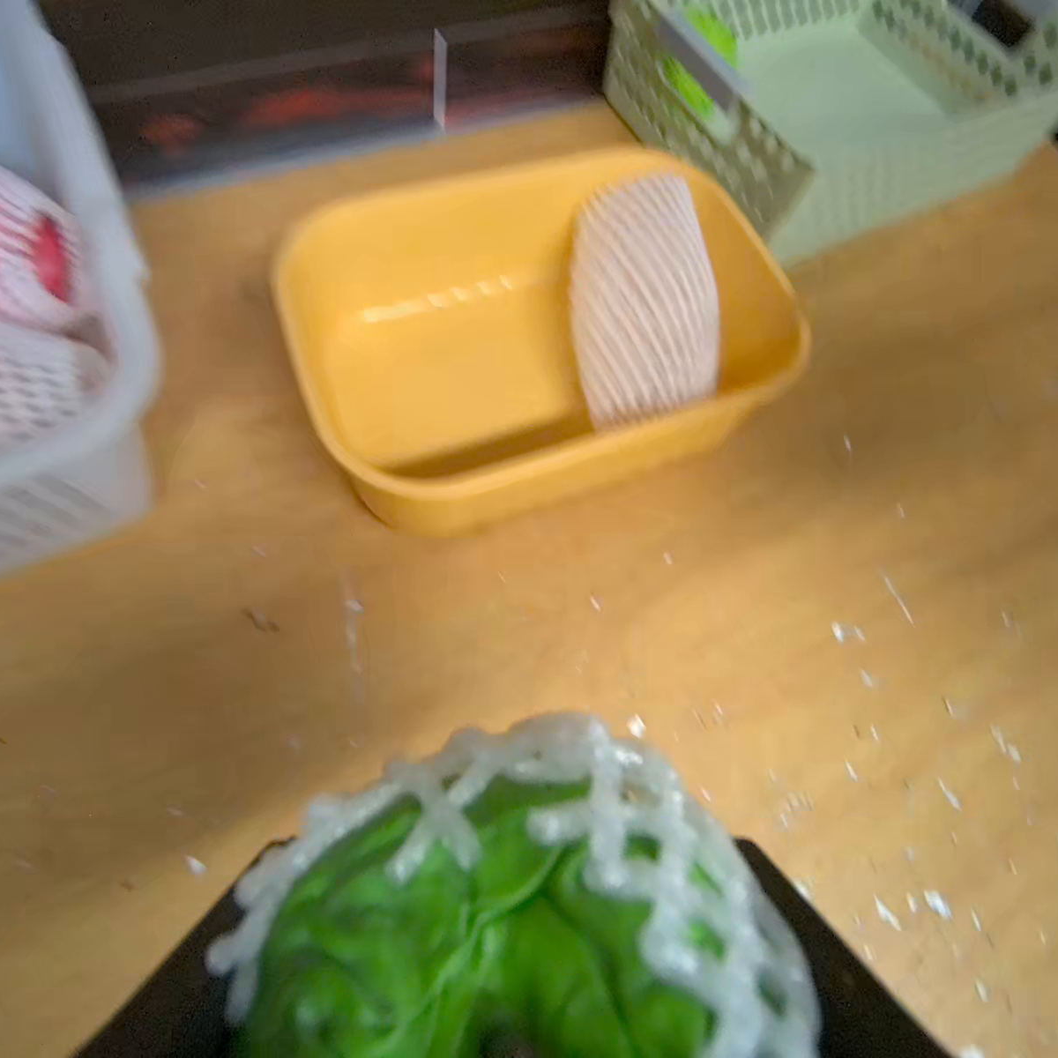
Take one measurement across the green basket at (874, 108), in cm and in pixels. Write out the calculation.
True size ~ 29.7 cm
Edge pixels: (634, 131), (1055, 131)
Size in the image = 1055 - 634 = 421 px
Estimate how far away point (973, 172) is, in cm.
42.2
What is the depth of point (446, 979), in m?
0.065
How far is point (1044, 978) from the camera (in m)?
0.248
